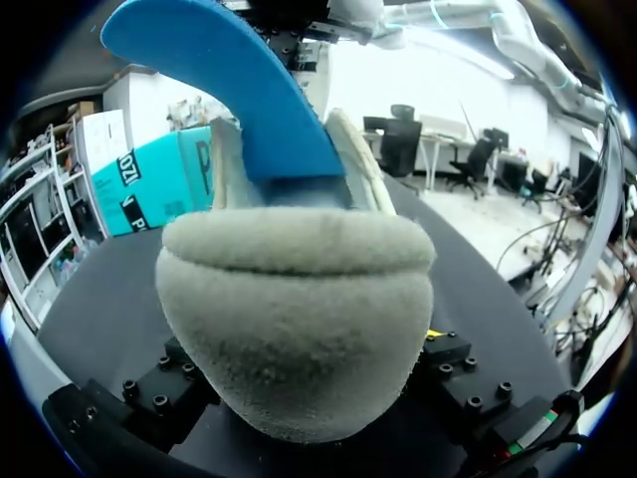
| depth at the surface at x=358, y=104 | 2.49 metres |
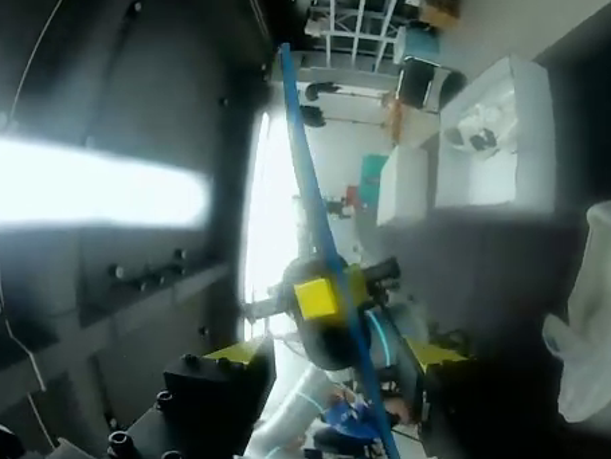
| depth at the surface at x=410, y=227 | 1.29 metres |
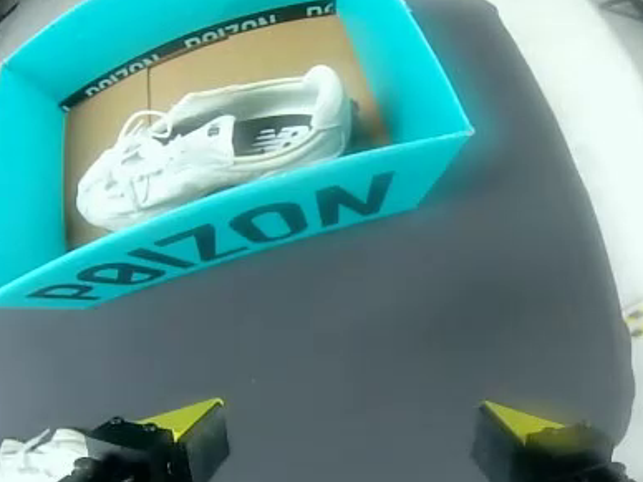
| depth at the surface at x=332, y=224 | 0.31 metres |
